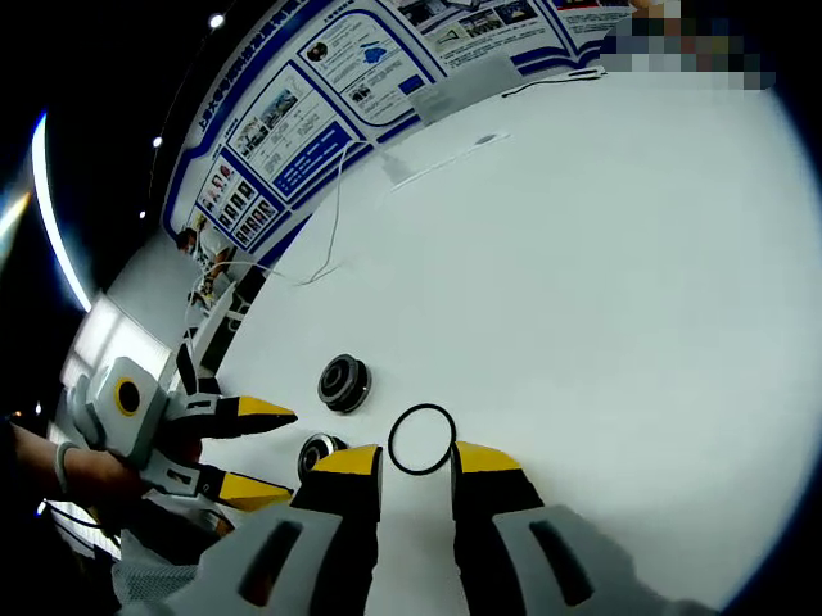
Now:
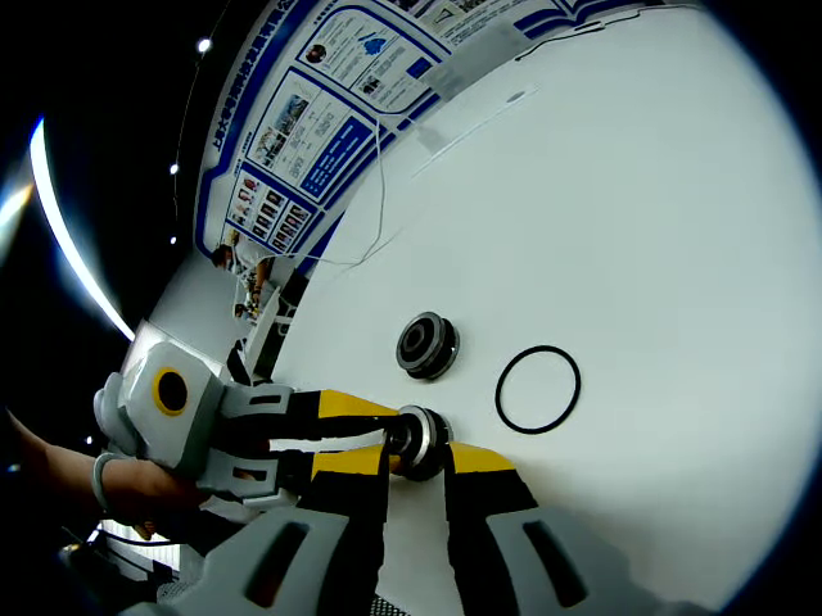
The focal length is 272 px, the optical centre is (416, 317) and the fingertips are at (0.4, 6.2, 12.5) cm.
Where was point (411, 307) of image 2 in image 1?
[340, 340]
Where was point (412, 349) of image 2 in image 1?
[330, 386]
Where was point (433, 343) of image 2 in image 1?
[346, 383]
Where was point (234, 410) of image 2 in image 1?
[175, 413]
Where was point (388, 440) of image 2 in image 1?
[302, 460]
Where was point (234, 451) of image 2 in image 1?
[170, 455]
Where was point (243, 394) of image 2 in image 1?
[181, 402]
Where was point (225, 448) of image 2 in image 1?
[164, 451]
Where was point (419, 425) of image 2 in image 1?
[326, 451]
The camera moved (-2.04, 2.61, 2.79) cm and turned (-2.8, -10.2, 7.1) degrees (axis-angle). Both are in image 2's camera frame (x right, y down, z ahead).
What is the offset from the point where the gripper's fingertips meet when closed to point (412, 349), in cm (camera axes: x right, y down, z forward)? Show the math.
Match in image 1: (330, 386)
Lens distortion: too large to triangulate
Estimated depth ~ 17.0 cm
Right of the camera = (x - centre x) * depth / focal length = (412 - 416) * 17.0 / 272 = -0.2 cm
Down from the camera = (y - centre y) * depth / focal length = (349 - 317) * 17.0 / 272 = 2.0 cm
From the fingertips = (right, down, depth) - fingertips = (-0.2, 2.0, 17.0) - (0.4, 6.2, 12.5) = (-0.6, -4.2, 4.5) cm
Between the fingers? no
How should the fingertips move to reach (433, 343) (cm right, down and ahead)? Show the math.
Match in image 1: (346, 383)
Lens distortion: too large to triangulate
Estimated depth ~ 16.3 cm
Right of the camera = (x - centre x) * depth / focal length = (433 - 416) * 16.3 / 272 = 1.0 cm
Down from the camera = (y - centre y) * depth / focal length = (343 - 317) * 16.3 / 272 = 1.6 cm
From the fingertips = (right, down, depth) - fingertips = (1.0, 1.6, 16.3) - (0.4, 6.2, 12.5) = (0.6, -4.6, 3.8) cm
Between the fingers? no
